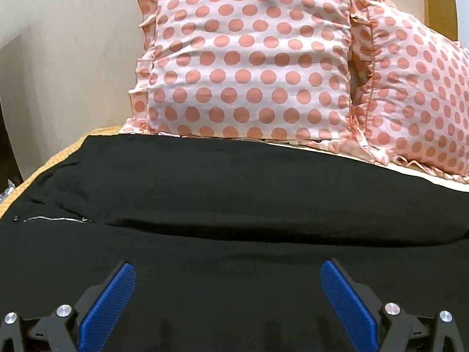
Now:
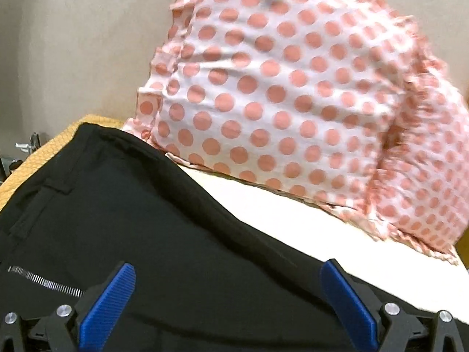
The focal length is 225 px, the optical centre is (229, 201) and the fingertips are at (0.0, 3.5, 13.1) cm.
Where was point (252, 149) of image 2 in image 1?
[226, 106]
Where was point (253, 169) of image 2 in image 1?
[232, 123]
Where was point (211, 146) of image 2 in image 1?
[191, 114]
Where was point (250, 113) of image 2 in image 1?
[215, 78]
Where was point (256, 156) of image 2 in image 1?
[231, 111]
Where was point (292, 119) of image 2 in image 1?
[252, 73]
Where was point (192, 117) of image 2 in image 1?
[171, 94]
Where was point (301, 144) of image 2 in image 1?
[266, 91]
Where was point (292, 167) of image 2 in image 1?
[265, 112]
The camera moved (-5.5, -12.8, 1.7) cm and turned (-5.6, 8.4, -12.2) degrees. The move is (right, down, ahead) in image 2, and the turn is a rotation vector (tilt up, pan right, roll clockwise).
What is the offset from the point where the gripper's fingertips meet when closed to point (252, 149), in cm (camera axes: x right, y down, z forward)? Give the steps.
In image 1: (226, 106)
Lens distortion: too large to triangulate
Depth by eye ≈ 33.9 cm
Right of the camera ≈ 3.6 cm
Down from the camera ≈ -8.0 cm
Offset = (right, down, depth) - fingertips = (3.6, -8.0, 33.9) - (0.0, 3.5, 13.1) = (3.6, -11.5, 20.8) cm
Is that point where the fingertips would close? no
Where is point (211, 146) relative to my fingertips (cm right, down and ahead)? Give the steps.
In image 1: (191, 114)
Lens distortion: too large to triangulate
Depth by eye ≈ 34.2 cm
Right of the camera ≈ -2.8 cm
Down from the camera ≈ -8.5 cm
Offset = (right, down, depth) - fingertips = (-2.8, -8.5, 34.2) - (0.0, 3.5, 13.1) = (-2.8, -12.0, 21.1) cm
Is that point where the fingertips would close? no
